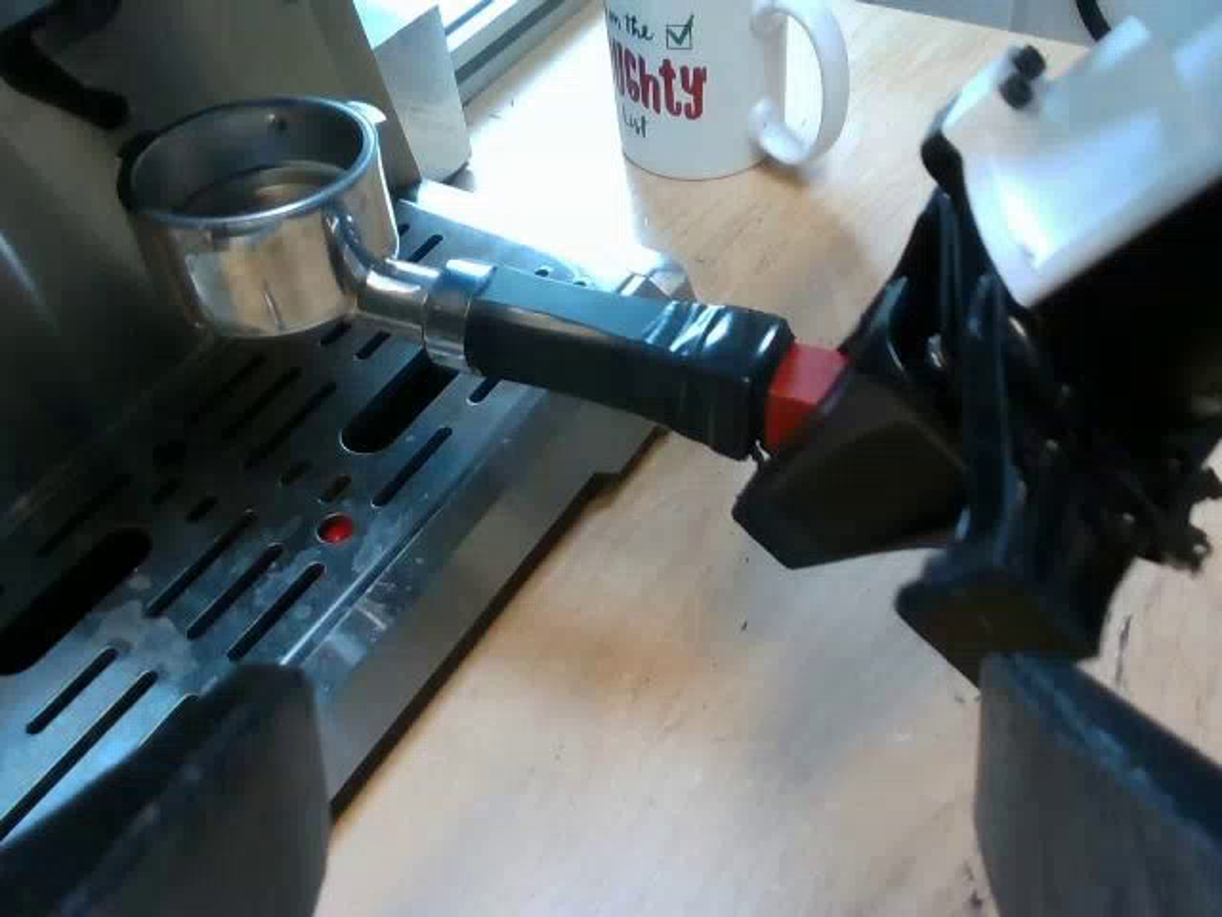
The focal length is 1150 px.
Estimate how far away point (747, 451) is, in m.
0.252
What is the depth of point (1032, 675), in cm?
11.0
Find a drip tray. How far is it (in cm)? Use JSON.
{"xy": [319, 505], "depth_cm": 34.7}
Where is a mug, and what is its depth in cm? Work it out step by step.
Pixel: (697, 65)
Endpoints: (615, 89), (846, 89)
Span in pixels = 846 - 615 = 231 px
Actual span: about 10.6 cm
Depth = focal length * actual span / span in pixels = 1150 * 10.6 / 231 = 52.8 cm
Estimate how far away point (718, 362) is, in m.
0.244
